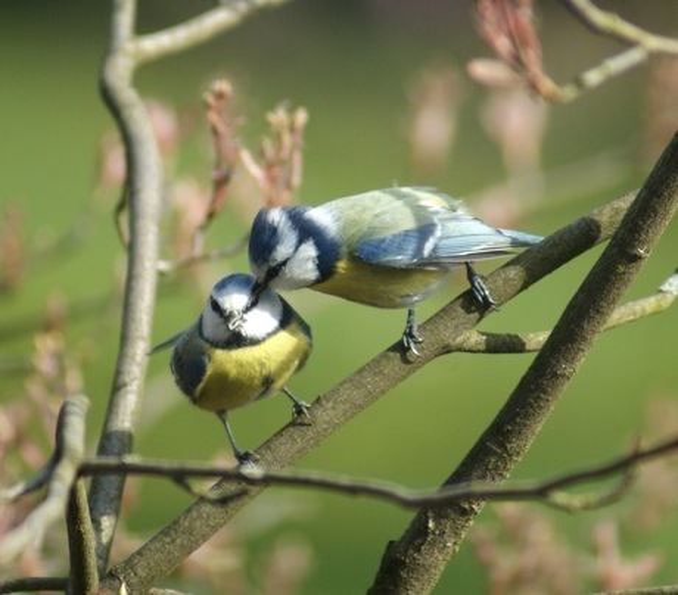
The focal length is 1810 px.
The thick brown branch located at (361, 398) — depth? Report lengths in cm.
56.6
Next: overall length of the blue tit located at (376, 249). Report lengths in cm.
11.8
